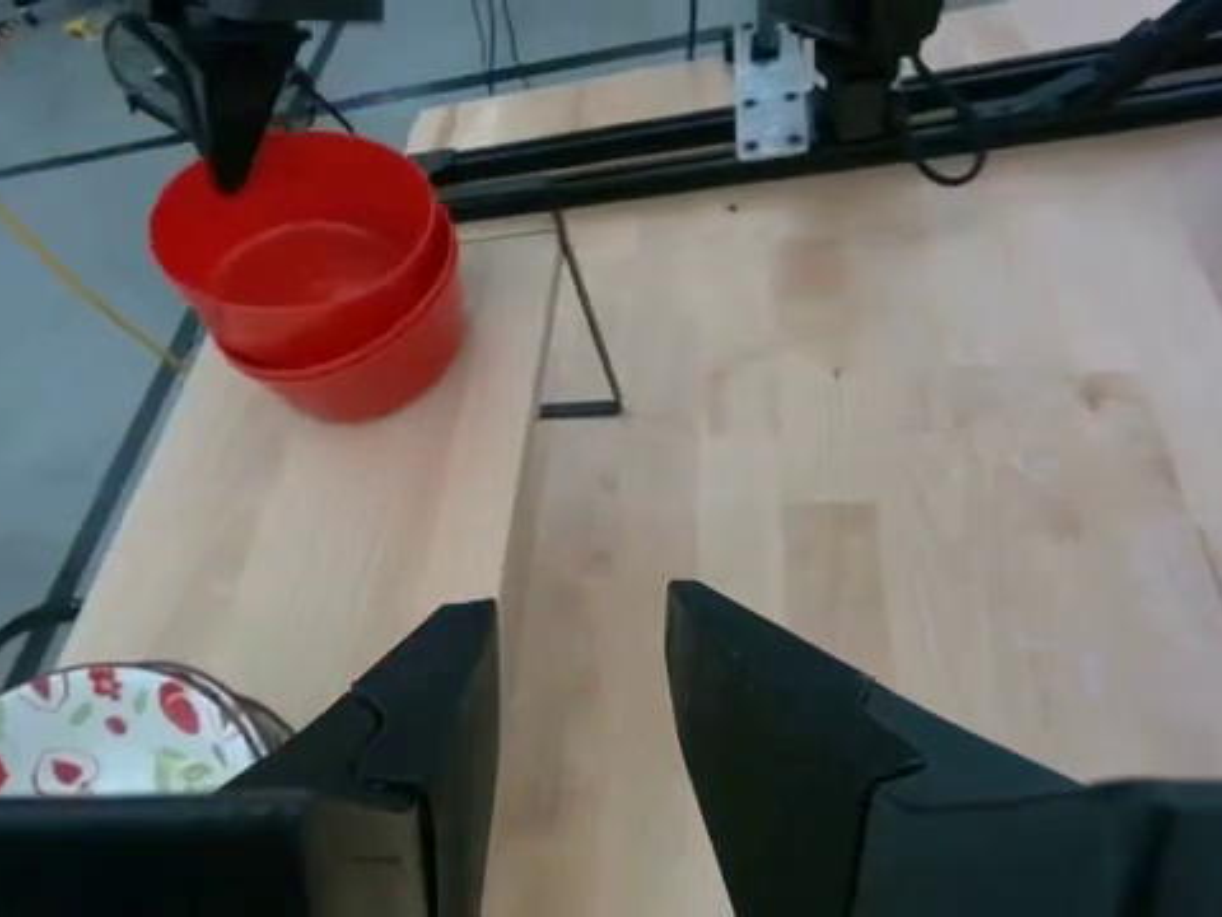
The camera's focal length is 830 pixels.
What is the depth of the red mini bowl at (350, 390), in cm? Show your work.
Actual size ≈ 9.0 cm
Opposite edges: (273, 391), (461, 301)
Apparent size = √((461 − 273)² + (391 − 301)²) = 208 px
Depth = focal length × actual size / apparent size = 830 × 9.0 / 208 = 35.9 cm
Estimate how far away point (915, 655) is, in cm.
39.3
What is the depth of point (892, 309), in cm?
51.1
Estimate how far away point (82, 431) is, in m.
2.008
